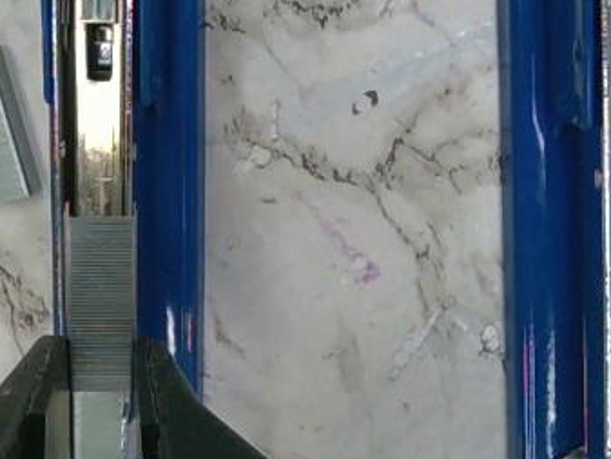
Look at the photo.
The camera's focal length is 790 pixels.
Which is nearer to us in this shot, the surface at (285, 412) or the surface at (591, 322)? surface at (591, 322)
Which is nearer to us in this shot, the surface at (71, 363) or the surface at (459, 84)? surface at (71, 363)
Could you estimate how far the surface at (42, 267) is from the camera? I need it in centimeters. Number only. 18.6
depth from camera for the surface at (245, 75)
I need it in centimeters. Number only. 17.3
